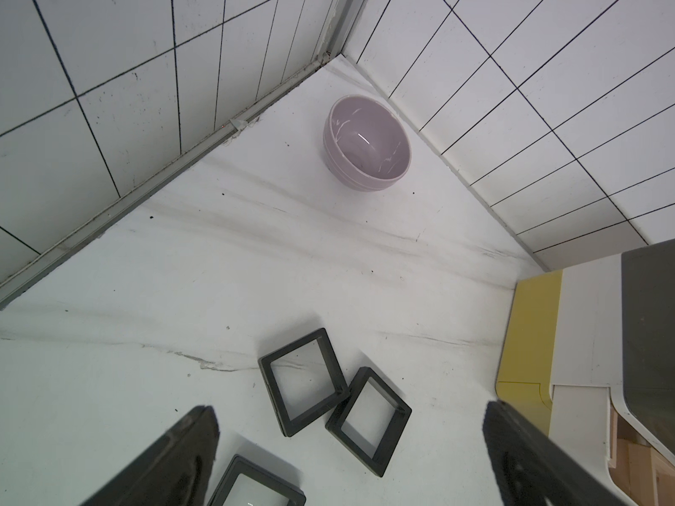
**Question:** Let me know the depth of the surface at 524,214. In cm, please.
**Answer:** I'd say 52.0 centimetres.

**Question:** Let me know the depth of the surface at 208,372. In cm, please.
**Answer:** I'd say 25.3 centimetres.

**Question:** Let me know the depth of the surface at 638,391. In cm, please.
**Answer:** I'd say 26.3 centimetres.

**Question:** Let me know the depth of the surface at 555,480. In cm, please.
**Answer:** I'd say 6.1 centimetres.

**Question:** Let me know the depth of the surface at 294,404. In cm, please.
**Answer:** I'd say 27.6 centimetres.

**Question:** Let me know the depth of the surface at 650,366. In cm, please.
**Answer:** I'd say 26.7 centimetres.

